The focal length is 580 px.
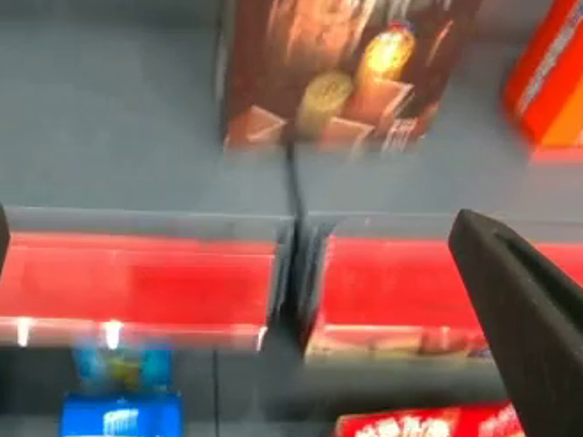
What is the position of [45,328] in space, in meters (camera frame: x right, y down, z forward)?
(-0.101, 0.045, 0.224)

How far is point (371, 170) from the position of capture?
0.257m

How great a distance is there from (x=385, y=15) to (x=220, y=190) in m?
0.090

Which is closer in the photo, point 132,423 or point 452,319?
point 452,319

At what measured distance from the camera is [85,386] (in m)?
0.578

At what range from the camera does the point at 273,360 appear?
65.2 cm

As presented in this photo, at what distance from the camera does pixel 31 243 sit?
0.208 metres

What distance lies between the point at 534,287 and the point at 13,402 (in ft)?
1.946

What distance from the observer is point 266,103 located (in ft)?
0.792

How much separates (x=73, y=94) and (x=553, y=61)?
0.212 m

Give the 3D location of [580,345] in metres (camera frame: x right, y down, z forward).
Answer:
(0.043, 0.020, 0.096)

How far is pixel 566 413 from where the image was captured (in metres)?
0.094

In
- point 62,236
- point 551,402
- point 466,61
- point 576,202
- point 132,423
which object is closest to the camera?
point 551,402

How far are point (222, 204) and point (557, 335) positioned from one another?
15.2 cm

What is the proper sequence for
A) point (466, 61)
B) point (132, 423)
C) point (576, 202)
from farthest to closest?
point (132, 423), point (466, 61), point (576, 202)

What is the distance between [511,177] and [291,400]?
0.429 meters

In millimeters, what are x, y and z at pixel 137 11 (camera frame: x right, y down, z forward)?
(-88, -118, 323)

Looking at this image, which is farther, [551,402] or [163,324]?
[163,324]

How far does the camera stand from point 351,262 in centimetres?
23.3

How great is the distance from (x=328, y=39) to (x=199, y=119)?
0.072 metres

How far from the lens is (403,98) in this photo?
25.4 centimetres

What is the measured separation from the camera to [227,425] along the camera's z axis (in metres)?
0.596

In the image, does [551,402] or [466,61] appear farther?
[466,61]
